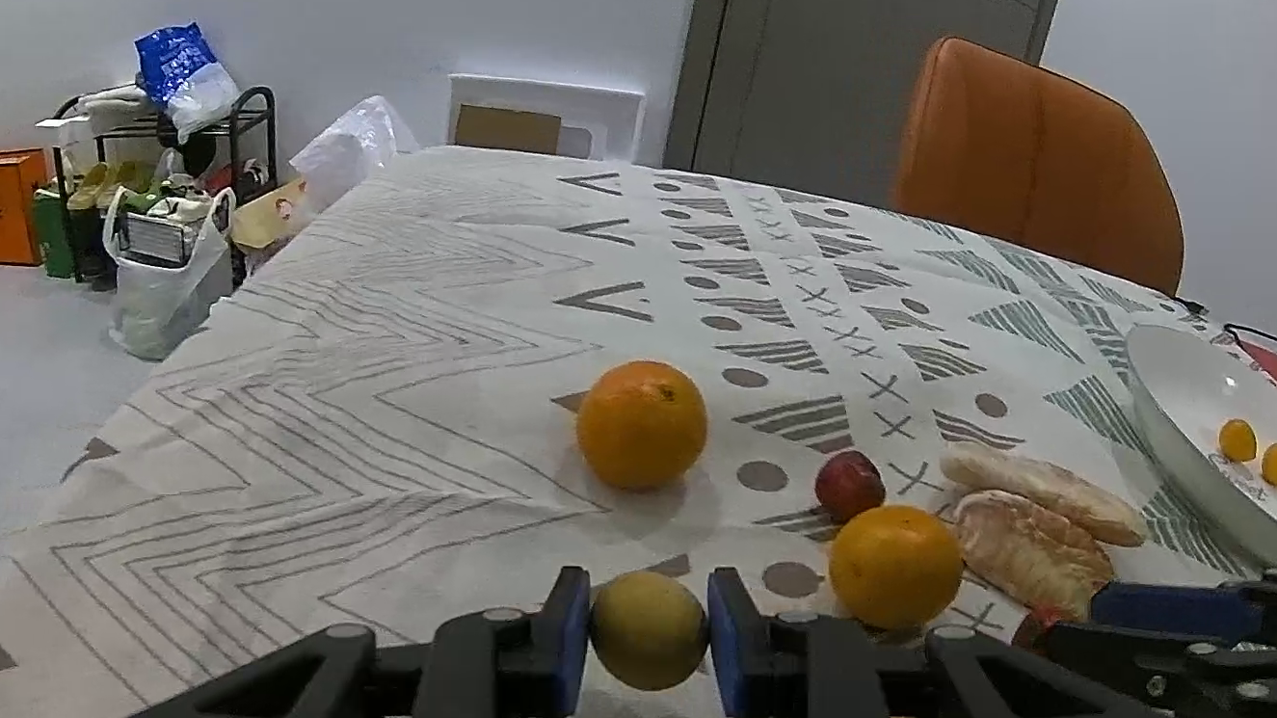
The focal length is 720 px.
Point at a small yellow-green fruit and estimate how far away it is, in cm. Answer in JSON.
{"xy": [646, 621], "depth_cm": 12.6}
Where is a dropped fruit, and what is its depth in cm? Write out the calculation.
Pixel: (849, 486)
Edge pixels: (817, 500), (877, 469)
Size in pixels = sqrt((877 - 817)^2 + (500 - 469)^2) = 68 px
Actual size ≈ 2.2 cm
Depth = focal length * actual size / size in pixels = 720 * 2.2 / 68 = 23.3 cm
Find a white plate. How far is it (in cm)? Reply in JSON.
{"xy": [1191, 385], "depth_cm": 35.1}
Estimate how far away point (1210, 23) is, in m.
0.889
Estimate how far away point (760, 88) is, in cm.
156.3
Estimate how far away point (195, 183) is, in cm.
145.0
